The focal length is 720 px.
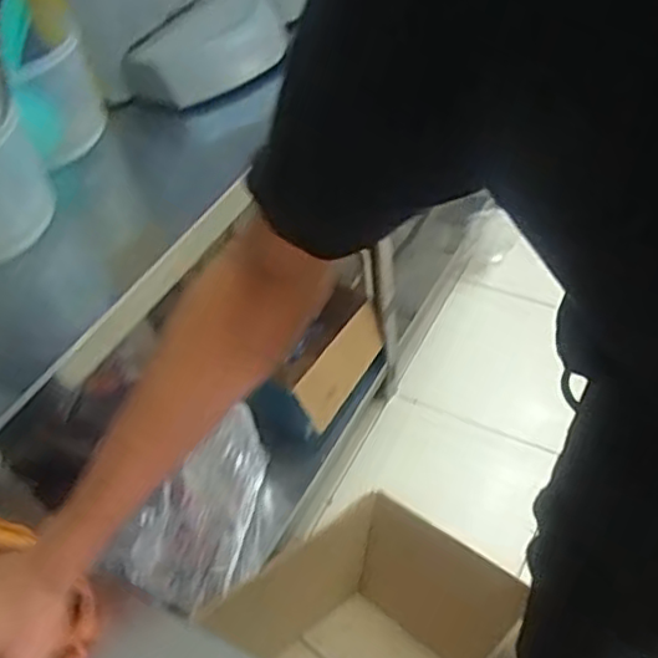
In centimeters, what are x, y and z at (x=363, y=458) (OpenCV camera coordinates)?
(7.3, 26.9, 149.7)

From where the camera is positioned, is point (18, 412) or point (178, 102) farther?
point (178, 102)

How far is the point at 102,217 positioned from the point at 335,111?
59.8 cm

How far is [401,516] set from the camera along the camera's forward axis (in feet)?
4.447

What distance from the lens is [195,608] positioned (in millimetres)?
1032

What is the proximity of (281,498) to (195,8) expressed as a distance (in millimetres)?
829

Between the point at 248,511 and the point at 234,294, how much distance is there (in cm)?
86.7

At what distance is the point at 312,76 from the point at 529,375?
1.478 metres

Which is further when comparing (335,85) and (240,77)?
(240,77)

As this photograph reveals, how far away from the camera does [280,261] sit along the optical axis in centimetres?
43.8

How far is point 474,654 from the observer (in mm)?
1251

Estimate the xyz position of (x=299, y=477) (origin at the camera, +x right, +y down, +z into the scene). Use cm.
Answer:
(-5.5, 28.0, 136.8)

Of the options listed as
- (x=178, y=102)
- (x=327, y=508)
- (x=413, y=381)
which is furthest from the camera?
(x=413, y=381)

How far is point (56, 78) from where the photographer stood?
0.799 metres

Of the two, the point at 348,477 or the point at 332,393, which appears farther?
the point at 348,477

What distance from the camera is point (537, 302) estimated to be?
5.810ft

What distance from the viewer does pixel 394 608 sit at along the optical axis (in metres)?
1.273

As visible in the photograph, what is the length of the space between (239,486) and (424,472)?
0.508 meters

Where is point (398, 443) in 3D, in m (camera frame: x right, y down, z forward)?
(0.151, 0.247, 1.548)

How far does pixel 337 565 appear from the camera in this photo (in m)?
1.203

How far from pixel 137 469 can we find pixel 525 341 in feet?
4.660

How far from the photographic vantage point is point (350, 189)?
368 mm

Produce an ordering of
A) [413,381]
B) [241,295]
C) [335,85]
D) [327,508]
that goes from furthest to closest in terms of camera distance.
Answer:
[413,381] > [327,508] > [241,295] > [335,85]
